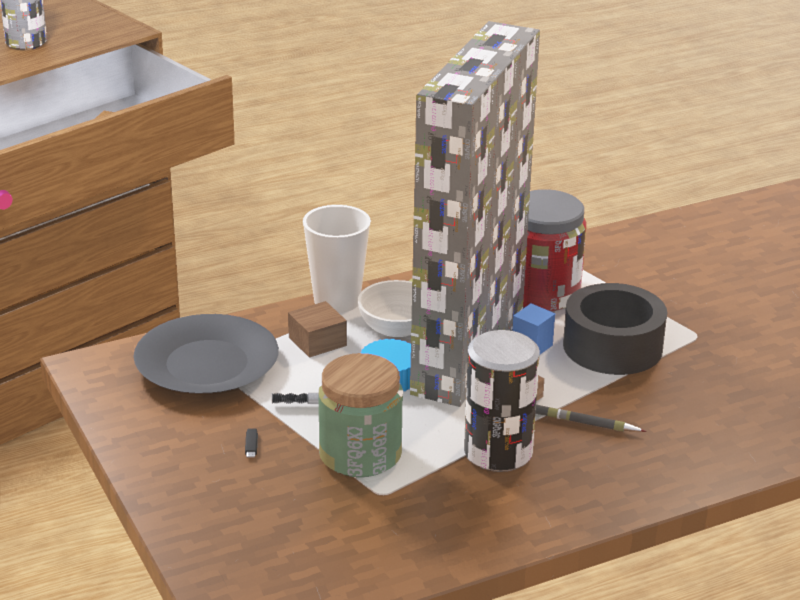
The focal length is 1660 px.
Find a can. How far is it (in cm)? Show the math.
Pixel: (501, 400)
Opposite edges: (496, 471), (505, 330)
Size in pixels = √((505 − 496)² + (471 − 330)²) = 141 px
True size ≈ 13.4 cm
Distance = focal length × true size ÷ size in pixels = 1660 × 13.4 ÷ 141 = 157.8 cm
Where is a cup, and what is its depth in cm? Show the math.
Pixel: (337, 254)
Opposite edges: (336, 205), (336, 310)
Size in pixels = 310 − 205 = 105 px
True size ≈ 11.4 cm
Distance = focal length × true size ÷ size in pixels = 1660 × 11.4 ÷ 105 = 180.2 cm
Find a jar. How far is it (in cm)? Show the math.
Pixel: (554, 249)
Opposite edges: (551, 311), (559, 191)
Size in pixels = √((559 − 551)² + (311 − 191)²) = 120 px
True size ≈ 13.1 cm
Distance = focal length × true size ÷ size in pixels = 1660 × 13.1 ÷ 120 = 181.2 cm
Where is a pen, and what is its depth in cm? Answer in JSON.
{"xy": [585, 419], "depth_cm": 162.8}
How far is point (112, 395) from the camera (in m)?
1.667
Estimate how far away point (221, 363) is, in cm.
170.9
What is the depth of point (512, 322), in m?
1.776
